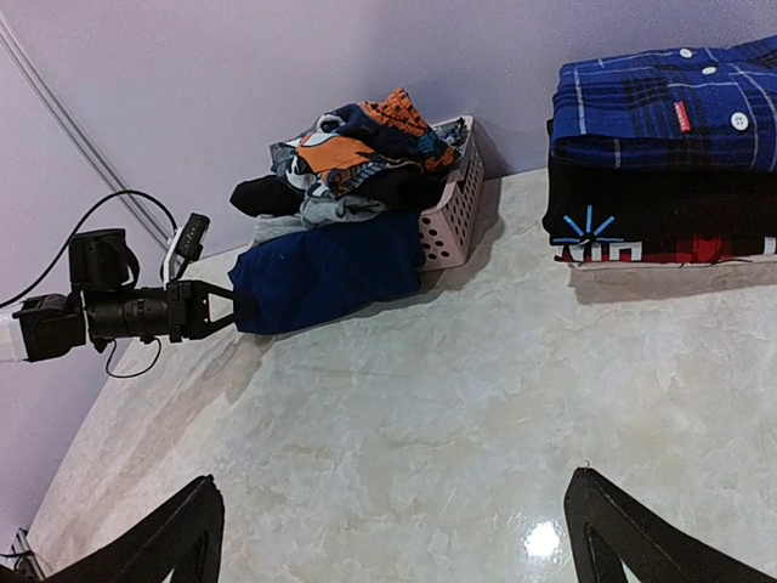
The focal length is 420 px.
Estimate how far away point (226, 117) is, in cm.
58.7
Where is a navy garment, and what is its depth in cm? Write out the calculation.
Position in the image: (308, 278)
Edges: (319, 229), (339, 318)
Size in the image = sqrt((339 - 319)**2 + (318 - 229)**2) = 91 px
True size ~ 10.3 cm
Depth = focal length * true size / size in the image = 420 * 10.3 / 91 = 47.5 cm
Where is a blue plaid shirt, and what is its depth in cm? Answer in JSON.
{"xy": [678, 108], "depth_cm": 21.7}
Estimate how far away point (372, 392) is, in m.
0.368
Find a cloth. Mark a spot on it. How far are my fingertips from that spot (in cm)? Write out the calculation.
Where the fingertips would meet: at (395, 503), depth ~ 9.3 cm
Cloth: at (265, 194), depth ~ 46.1 cm
Forward = object depth - fingertip depth = 46.1 - 9.3 = 36.8 cm
Right of the fingertips ~ -14.7 cm
Down from the fingertips ~ -16.3 cm
Straight-line distance = sqrt(forward**2 + right**2 + down**2) = sqrt(36.8**2 + (-14.7)**2 + (-16.3)**2) = 42.8 cm
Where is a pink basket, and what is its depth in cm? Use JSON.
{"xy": [446, 224], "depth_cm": 38.7}
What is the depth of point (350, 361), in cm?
41.1
